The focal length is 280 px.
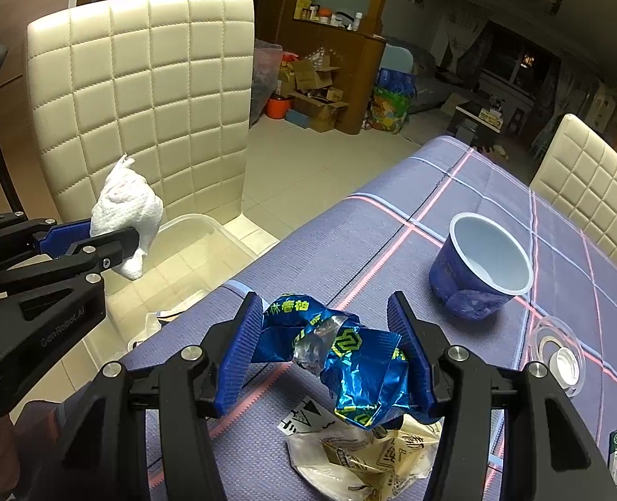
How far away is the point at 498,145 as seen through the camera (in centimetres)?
300.2

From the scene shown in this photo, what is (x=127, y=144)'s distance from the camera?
13.41 inches

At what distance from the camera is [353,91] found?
195.6 centimetres

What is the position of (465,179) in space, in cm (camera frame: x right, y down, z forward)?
(23.9, -10.6, 37.4)

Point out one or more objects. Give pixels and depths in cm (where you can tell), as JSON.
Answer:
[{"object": "clear lid", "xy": [559, 355]}, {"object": "crumpled blue foil wrapper", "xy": [348, 363], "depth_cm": 8.9}, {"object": "tissue", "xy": [128, 208], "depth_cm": 14.0}, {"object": "bin", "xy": [205, 231], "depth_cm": 43.6}, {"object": "crumpled cream wrapper", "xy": [362, 465], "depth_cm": 9.6}, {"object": "purple checked tablecloth", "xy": [601, 303]}]

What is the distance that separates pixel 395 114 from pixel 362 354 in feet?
8.675

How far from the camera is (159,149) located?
15.48 inches

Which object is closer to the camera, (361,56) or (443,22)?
(361,56)

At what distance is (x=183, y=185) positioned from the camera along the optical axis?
48.0 centimetres

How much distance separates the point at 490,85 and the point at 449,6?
179.1 cm

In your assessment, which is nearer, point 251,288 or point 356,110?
point 251,288

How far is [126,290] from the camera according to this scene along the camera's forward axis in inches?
18.74

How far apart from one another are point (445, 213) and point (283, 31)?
2.515m

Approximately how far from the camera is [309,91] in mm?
1976

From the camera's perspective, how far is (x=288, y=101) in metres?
2.072

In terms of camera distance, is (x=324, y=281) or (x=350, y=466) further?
(x=324, y=281)

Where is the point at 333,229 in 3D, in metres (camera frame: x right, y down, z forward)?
(0.021, -0.018, 0.245)

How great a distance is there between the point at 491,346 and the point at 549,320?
0.107m
